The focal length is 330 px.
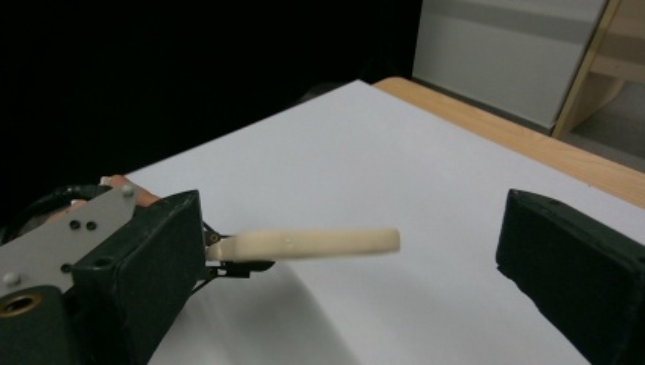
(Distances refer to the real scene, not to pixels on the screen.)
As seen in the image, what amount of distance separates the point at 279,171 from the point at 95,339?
393 millimetres

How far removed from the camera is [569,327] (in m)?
0.074

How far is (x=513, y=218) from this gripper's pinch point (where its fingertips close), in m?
0.049

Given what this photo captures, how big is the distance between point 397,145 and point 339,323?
0.271 m

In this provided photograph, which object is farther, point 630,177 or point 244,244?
point 630,177

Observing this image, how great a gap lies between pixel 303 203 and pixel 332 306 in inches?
5.43

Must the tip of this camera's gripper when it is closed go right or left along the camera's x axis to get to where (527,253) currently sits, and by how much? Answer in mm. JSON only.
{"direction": "right", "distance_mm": 44}

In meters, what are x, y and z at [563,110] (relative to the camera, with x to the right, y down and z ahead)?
(0.981, -0.290, 1.328)

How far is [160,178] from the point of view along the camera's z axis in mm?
457

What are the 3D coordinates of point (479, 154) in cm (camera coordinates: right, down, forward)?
(21.0, -3.6, 43.6)

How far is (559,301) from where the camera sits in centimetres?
7.6

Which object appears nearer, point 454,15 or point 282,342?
point 282,342

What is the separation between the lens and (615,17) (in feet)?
3.559

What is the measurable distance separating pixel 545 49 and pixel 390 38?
61.3cm

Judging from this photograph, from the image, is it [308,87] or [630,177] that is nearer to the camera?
[630,177]

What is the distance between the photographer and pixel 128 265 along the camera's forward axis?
0.197ft

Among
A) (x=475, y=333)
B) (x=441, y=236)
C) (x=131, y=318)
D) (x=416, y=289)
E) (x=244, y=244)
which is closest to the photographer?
(x=131, y=318)

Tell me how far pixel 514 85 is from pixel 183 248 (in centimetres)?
165.8

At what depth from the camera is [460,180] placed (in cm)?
40.4

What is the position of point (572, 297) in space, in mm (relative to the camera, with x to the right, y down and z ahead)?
(56, 26, 72)

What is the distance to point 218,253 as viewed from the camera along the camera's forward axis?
21.2cm

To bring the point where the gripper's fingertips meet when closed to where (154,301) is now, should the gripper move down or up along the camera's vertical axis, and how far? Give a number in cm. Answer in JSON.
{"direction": "down", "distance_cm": 1.8}

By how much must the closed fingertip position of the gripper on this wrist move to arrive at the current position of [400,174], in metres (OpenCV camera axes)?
(0.092, -0.016, 0.310)

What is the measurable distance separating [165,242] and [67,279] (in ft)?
0.438

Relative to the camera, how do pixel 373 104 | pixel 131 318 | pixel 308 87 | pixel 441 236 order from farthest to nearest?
pixel 308 87
pixel 373 104
pixel 441 236
pixel 131 318

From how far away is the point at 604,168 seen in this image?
1.389ft

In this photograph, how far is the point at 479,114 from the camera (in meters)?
0.546
